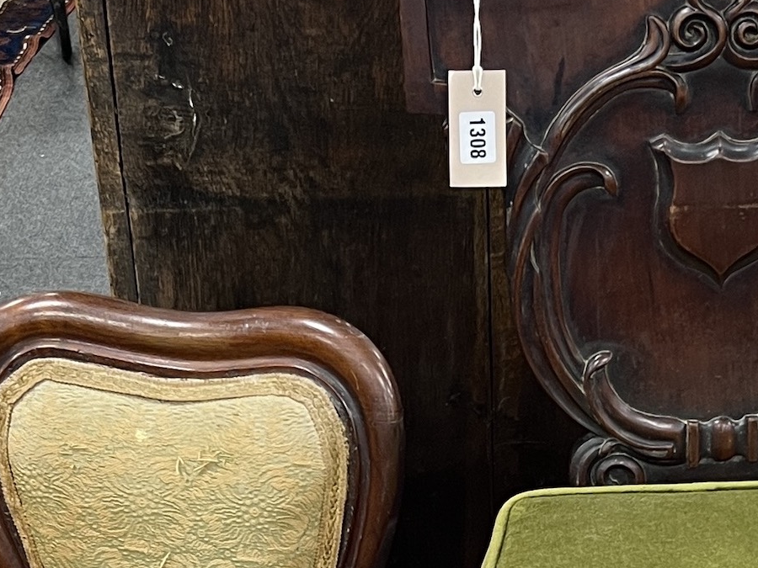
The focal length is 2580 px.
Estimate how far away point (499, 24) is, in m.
1.677
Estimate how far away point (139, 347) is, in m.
1.711
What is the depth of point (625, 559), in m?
1.679
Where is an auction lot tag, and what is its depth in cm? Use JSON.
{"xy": [477, 130], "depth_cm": 169.8}
